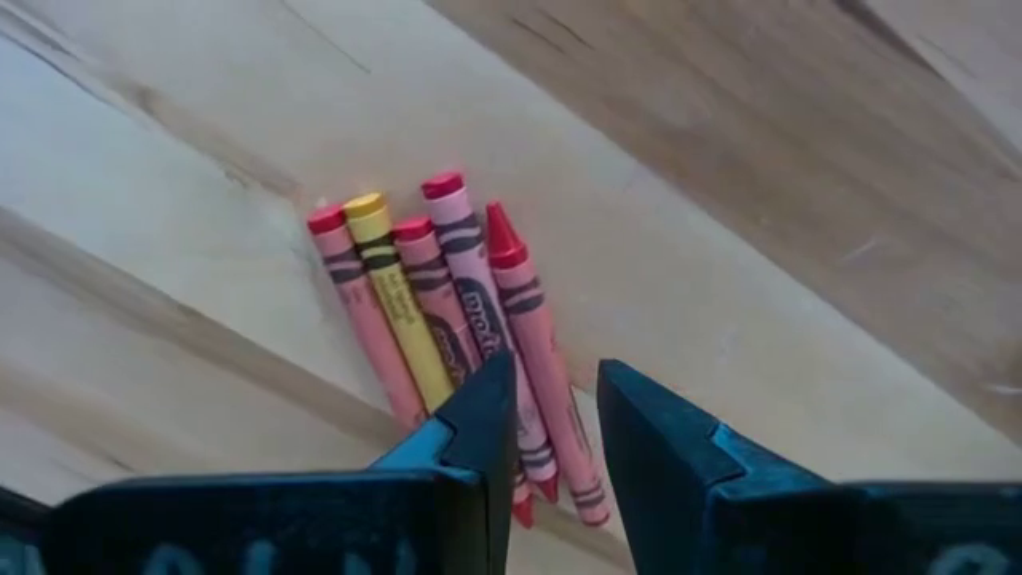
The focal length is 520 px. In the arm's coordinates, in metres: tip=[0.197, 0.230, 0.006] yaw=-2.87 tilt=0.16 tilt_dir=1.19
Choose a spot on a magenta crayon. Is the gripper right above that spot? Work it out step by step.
Magenta crayon: pixel (455, 222)
Going straight down, the gripper lands at: (571, 338)
Gap right in the image ≈ -0.025 m
Gap up in the image ≈ 0.031 m
Image right, in the arm's axes = (cos(yaw), sin(yaw)) = (cos(-2.87), sin(-2.87)) = (-0.963, -0.268)
Image up, in the arm's axes = (-sin(yaw), cos(yaw)) = (0.268, -0.963)
Move = gap right * image right + gap up * image up = -0.025 * (-0.963, -0.268) + 0.031 * (0.268, -0.963) = (0.032, -0.023) m
New position = tip + move = (0.197, 0.230) + (0.032, -0.023) = (0.229, 0.207) m
Length of the move = sqrt(0.032^2 + (-0.023)^2) = 0.039 m
Lined up (within 0.02 m)? 0.039 >= 0.02, so no
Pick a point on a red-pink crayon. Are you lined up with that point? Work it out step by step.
Red-pink crayon: pixel (522, 301)
Going straight down, the gripper lands at: (571, 338)
Gap right in the image ≈ -0.011 m
Gap up in the image ≈ 0.013 m
Image right, in the arm's axes = (cos(yaw), sin(yaw)) = (cos(-2.87), sin(-2.87)) = (-0.963, -0.268)
Image up, in the arm's axes = (-sin(yaw), cos(yaw)) = (0.268, -0.963)
Move = gap right * image right + gap up * image up = -0.011 * (-0.963, -0.268) + 0.013 * (0.268, -0.963) = (0.014, -0.010) m
New position = tip + move = (0.197, 0.230) + (0.014, -0.010) = (0.211, 0.220) m
Length of the move = sqrt(0.014^2 + (-0.010)^2) = 0.017 m
Lined up (within 0.02 m)? 0.017 < 0.02, so yes
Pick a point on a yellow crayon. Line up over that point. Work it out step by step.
Yellow crayon: pixel (368, 213)
Going straight down, the gripper lands at: (571, 338)
Gap right in the image ≈ -0.043 m
Gap up in the image ≈ 0.032 m
Image right, in the arm's axes = (cos(yaw), sin(yaw)) = (cos(-2.87), sin(-2.87)) = (-0.963, -0.268)
Image up, in the arm's axes = (-sin(yaw), cos(yaw)) = (0.268, -0.963)
Move = gap right * image right + gap up * image up = -0.043 * (-0.963, -0.268) + 0.032 * (0.268, -0.963) = (0.050, -0.019) m
New position = tip + move = (0.197, 0.230) + (0.050, -0.019) = (0.247, 0.211) m
Length of the move = sqrt(0.050^2 + (-0.019)^2) = 0.053 m
Lined up before the move (within 0.02 m)? 0.053 >= 0.02, so no
